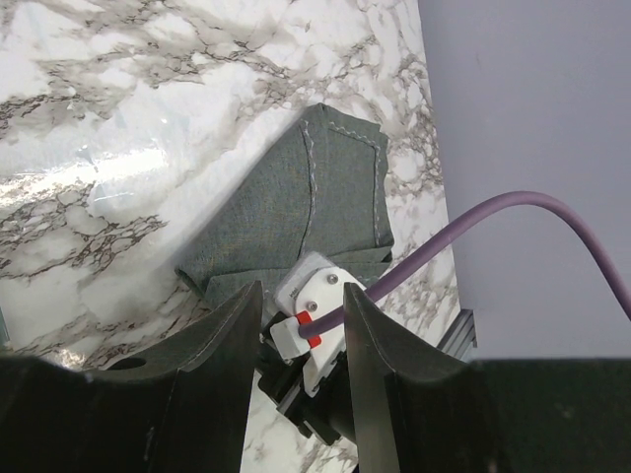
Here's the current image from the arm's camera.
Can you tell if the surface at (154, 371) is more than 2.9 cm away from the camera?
Yes.
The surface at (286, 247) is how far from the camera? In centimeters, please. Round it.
39 cm.
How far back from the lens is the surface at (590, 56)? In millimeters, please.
567 mm.
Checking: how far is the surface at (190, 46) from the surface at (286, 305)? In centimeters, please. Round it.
23 cm.
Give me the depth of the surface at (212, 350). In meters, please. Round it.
0.08 m.
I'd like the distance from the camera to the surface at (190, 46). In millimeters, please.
307 mm.
